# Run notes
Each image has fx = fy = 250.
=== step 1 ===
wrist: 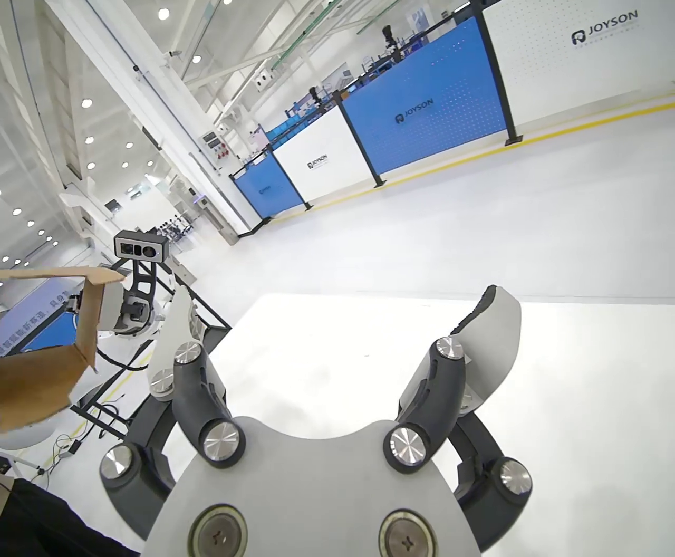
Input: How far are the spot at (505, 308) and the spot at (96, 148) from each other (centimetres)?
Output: 602 cm
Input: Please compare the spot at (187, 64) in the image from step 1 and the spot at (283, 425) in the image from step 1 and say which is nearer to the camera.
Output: The spot at (283, 425) in the image from step 1
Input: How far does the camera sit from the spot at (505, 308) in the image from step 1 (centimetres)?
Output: 8 cm
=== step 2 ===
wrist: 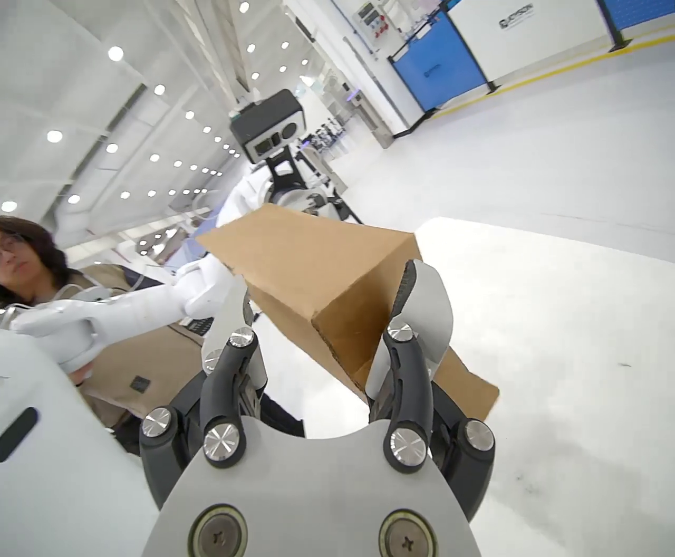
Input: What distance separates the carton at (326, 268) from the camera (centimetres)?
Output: 14 cm
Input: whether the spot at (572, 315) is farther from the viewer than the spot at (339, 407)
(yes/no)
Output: No
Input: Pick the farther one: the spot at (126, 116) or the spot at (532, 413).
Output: The spot at (126, 116)
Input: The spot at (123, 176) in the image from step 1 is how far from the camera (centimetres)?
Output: 458 cm
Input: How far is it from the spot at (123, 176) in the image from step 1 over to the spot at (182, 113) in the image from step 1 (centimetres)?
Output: 237 cm
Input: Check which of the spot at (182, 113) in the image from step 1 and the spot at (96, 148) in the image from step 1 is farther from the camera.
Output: The spot at (96, 148) in the image from step 1
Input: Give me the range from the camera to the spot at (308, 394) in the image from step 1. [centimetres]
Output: 49 cm
